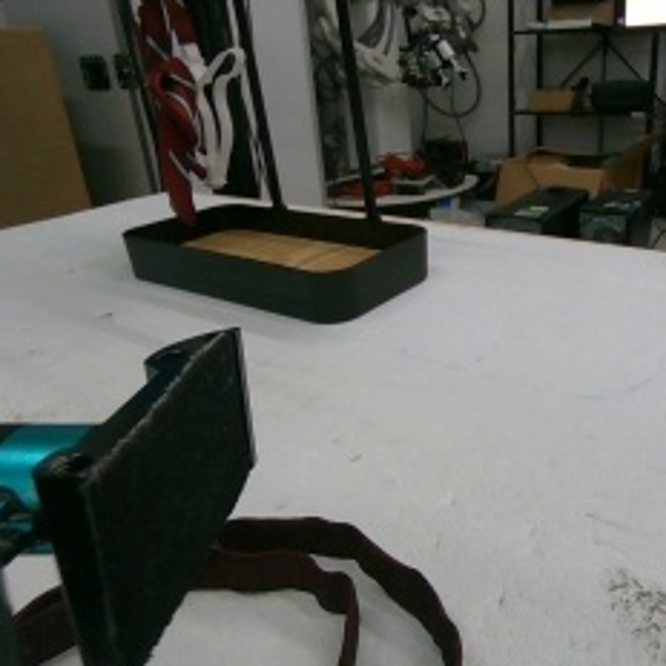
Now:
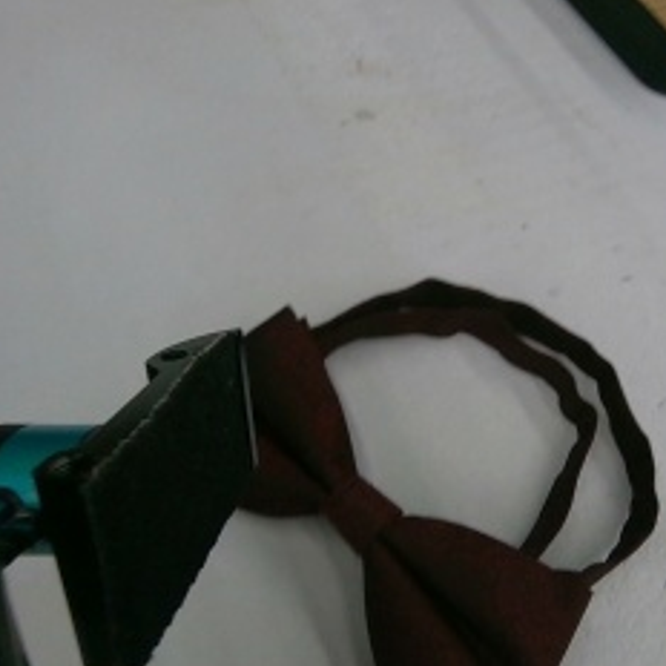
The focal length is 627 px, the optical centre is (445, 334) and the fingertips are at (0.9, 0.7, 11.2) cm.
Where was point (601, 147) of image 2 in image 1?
[294, 377]
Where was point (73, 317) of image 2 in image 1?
out of view
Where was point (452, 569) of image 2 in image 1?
out of view
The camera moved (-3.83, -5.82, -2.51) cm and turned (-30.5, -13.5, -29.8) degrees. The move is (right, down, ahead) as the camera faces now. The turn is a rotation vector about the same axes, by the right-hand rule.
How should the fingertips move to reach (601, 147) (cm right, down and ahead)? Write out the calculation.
Same point in image 1: (294, 377)
Lens distortion: small
Without the rotation = (294, 377) rotated by (30.5, 13.5, 29.8) degrees = (524, -15)
Shift in y = -15 − 147 = -162 px
Pixels from centre = -15 − 334 = -349 px
Depth = (focal length × move down − pixels from centre × move ahead) / shift = (627 × (-5.82) − (-349) × (-2.51)) / (-162) = (-3649.14 − 875.99) / (-162) = -4525.13 / (-162) = 27.9 cm
Right of the camera = (x − centre x) × depth / focal length = (601 − 445) × 27.9 / 627 = 6.9 cm
Down from the camera = (y − centre y) × depth / focal length = (147 − 334) × 27.9 / 627 = -8.3 cm
Offset = (right, down, depth) − fingertips = (6.9, -8.3, 27.9) − (0.9, 0.7, 11.2) = (6.0, -9.0, 16.7) cm
Between the fingers? no
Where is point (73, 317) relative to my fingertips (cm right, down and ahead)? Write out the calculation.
Same point in image 1: out of view, so can't triangulate
Depth ≈ 19.3 cm
Right of the camera ≈ -11.6 cm
Down from the camera ≈ -0.5 cm
Offset = (right, down, depth) − fingertips = (-11.6, -0.5, 19.3) − (0.9, 0.7, 11.2) = (-12.5, -1.2, 8.1) cm
Between the fingers? no
